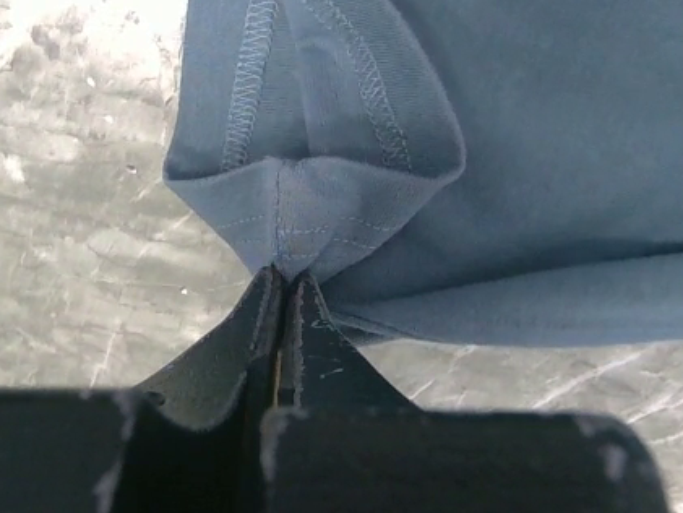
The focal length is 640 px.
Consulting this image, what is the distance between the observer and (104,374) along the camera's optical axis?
0.734 ft

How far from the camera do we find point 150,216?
18.3cm

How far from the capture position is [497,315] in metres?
0.191

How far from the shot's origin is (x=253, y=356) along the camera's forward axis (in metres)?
0.093

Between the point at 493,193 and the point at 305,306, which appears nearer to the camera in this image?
the point at 305,306

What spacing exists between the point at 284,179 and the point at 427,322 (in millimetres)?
65

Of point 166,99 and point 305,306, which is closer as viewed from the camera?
point 305,306

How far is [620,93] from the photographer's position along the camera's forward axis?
0.154 meters

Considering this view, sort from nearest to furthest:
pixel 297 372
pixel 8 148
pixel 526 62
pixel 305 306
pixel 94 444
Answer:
pixel 94 444, pixel 297 372, pixel 305 306, pixel 526 62, pixel 8 148

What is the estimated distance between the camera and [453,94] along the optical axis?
0.511 feet

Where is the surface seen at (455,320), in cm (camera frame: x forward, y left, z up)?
(19.4, -3.4, -1.9)

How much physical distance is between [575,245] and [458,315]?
39 mm

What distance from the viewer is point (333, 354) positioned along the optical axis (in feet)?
0.310

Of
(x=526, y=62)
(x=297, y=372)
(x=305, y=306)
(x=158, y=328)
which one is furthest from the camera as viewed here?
(x=158, y=328)

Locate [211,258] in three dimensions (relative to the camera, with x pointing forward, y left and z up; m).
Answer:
(0.192, 0.039, -0.001)

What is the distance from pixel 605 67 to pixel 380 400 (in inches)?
4.33

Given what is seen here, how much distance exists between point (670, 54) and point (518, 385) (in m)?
0.117

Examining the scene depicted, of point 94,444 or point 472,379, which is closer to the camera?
point 94,444

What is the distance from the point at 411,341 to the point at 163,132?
102 millimetres

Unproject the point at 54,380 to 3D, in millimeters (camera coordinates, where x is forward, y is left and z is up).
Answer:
(227, 103, -45)

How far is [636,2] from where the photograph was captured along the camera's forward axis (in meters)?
0.142

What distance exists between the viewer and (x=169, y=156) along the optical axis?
0.557 feet

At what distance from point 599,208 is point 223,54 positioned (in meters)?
0.106
